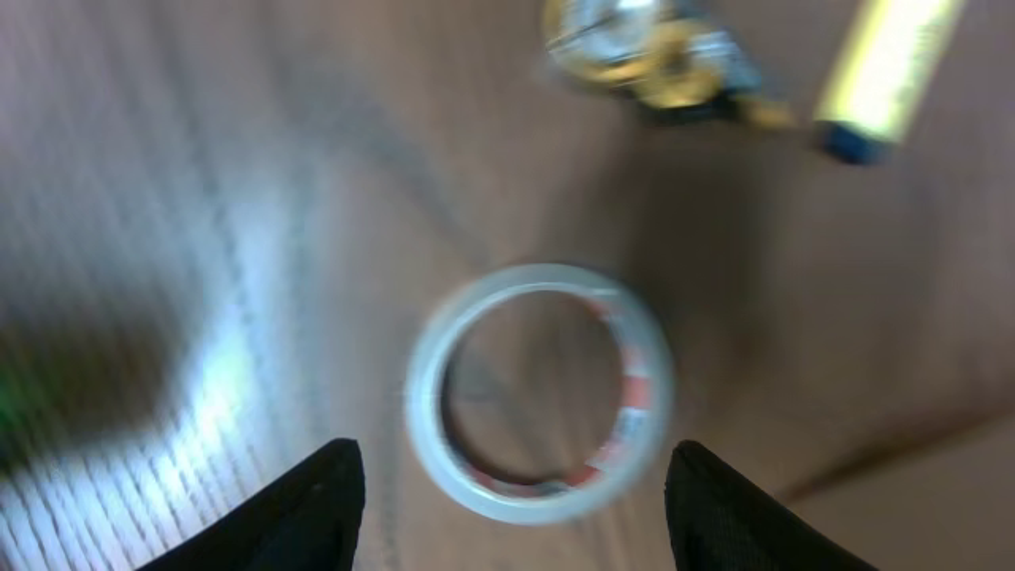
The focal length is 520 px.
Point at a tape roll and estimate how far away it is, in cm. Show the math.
Position in the image: (547, 502)
Edge pixels: (405, 394), (671, 394)
Size in the image = 671 - 405 = 266 px
True size ≈ 10.3 cm
Depth = focal length × true size / size in the image = 520 × 10.3 / 266 = 20.1 cm
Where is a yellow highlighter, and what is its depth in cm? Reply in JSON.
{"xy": [900, 34], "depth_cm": 19.1}
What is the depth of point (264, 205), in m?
0.173
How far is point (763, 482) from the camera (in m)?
0.214
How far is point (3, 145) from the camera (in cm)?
15.8
